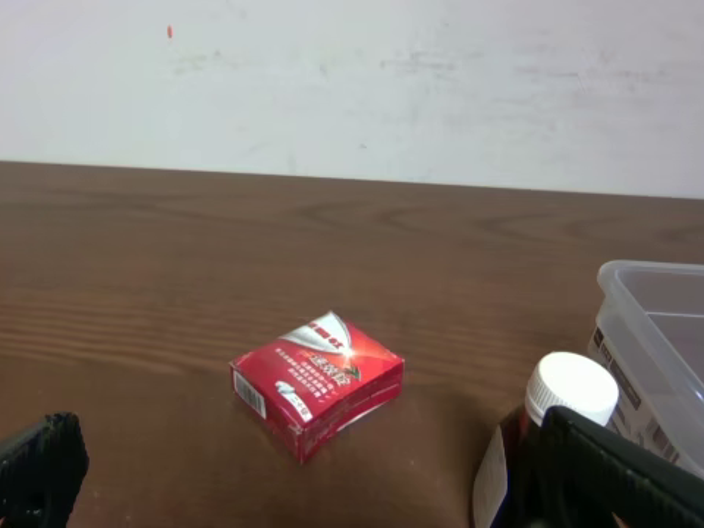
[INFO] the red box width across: 8.6 cm
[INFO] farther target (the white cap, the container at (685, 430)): the container
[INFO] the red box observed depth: 27.9 cm
